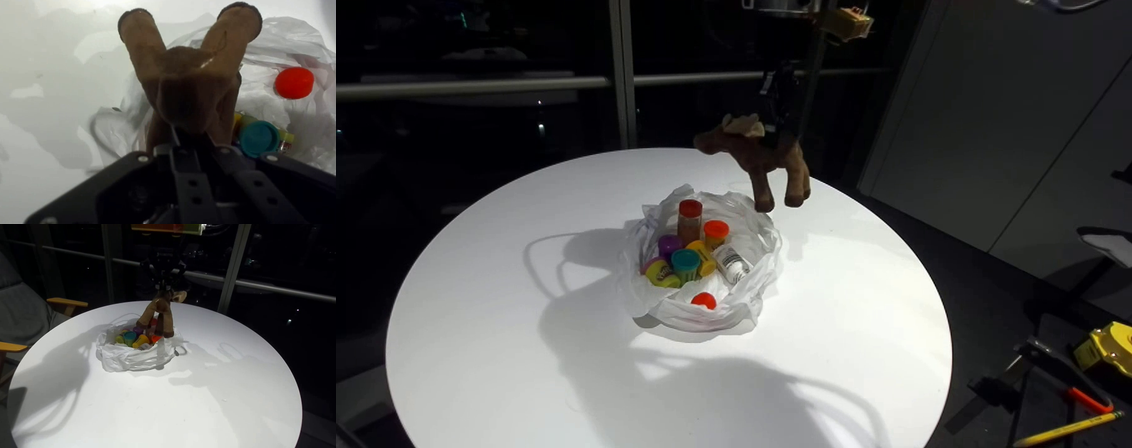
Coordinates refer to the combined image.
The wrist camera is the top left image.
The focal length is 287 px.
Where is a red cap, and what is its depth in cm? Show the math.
Pixel: (294, 83)
Edge pixels: (294, 66), (294, 99)
Size in pixels = 99 - 66 = 33 px
Actual size ≈ 4.2 cm
Depth = focal length * actual size / size in pixels = 287 * 4.2 / 33 = 36.5 cm
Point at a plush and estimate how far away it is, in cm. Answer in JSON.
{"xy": [183, 71], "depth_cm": 12.7}
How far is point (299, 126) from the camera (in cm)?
41.2
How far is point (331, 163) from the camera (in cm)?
38.3
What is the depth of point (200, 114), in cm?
13.5
